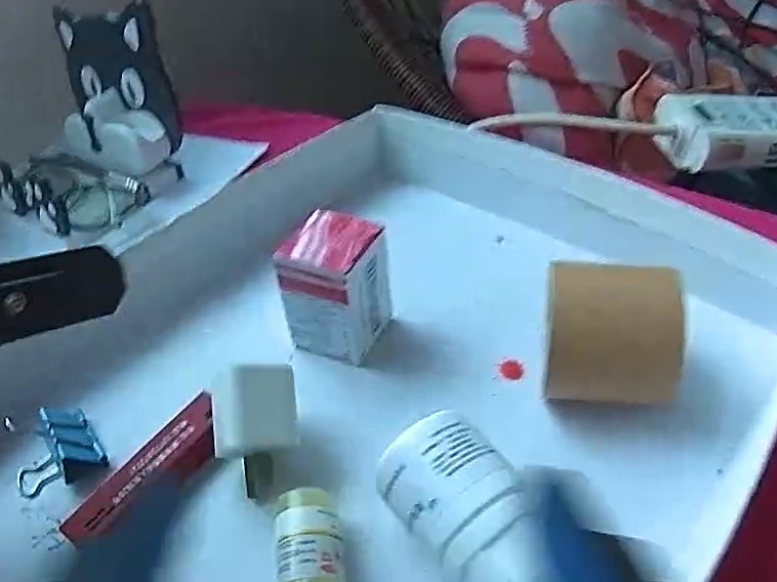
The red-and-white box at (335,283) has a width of 42 millimetres.
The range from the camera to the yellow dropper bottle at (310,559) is 174 millimetres.
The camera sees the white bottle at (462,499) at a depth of 163 millimetres.
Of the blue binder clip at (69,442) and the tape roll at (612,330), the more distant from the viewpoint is the blue binder clip.
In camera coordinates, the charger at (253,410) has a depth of 210 millimetres.
